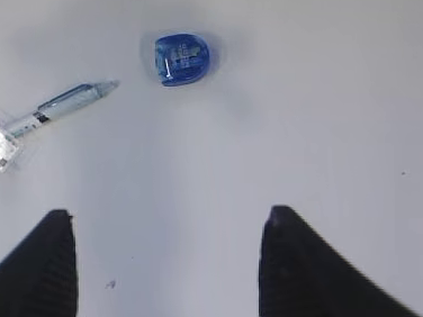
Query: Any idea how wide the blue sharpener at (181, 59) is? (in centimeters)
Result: Roughly 4.1 cm.
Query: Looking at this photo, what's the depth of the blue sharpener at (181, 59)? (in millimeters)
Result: Roughly 403 mm.
